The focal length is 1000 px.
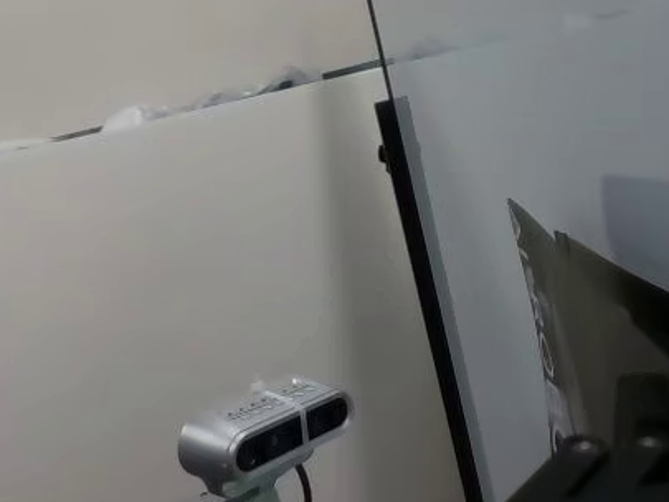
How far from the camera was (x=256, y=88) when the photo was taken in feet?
3.862

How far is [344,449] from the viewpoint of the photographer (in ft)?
3.804

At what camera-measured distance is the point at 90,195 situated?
114.0cm

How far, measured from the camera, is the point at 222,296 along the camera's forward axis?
1143mm

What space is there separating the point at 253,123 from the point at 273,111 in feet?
0.084

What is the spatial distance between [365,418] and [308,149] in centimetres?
31.5

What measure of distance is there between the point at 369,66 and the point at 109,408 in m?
0.494

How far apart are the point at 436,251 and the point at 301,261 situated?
257 mm

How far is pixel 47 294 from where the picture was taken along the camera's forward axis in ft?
3.800

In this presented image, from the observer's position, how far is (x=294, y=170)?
43.95 inches

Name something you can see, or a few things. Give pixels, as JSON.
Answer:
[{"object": "poster", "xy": [583, 340]}]

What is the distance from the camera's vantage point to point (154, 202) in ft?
3.723

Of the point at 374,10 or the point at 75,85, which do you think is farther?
the point at 75,85

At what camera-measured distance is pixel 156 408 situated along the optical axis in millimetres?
1168

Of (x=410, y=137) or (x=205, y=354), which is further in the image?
(x=205, y=354)

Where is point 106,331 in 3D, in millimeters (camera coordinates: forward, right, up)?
(1159, -256, -90)

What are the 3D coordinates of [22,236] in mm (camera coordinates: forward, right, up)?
(1152, -346, 16)
